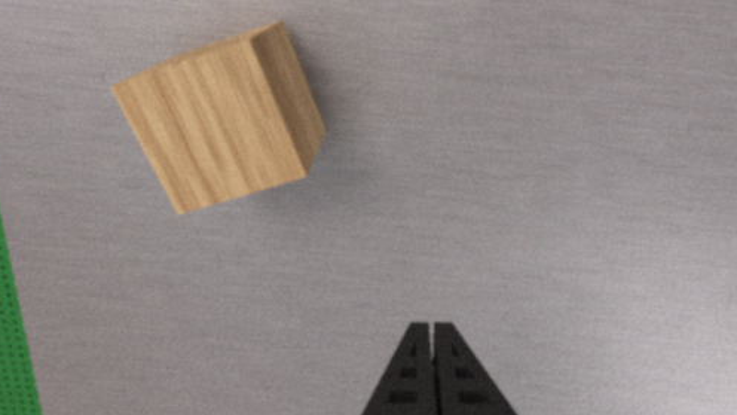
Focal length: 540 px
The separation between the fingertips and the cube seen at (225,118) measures 73 mm.
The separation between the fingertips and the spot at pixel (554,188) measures 85 mm.
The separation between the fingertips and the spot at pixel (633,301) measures 115 mm.
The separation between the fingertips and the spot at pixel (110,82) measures 128 mm.
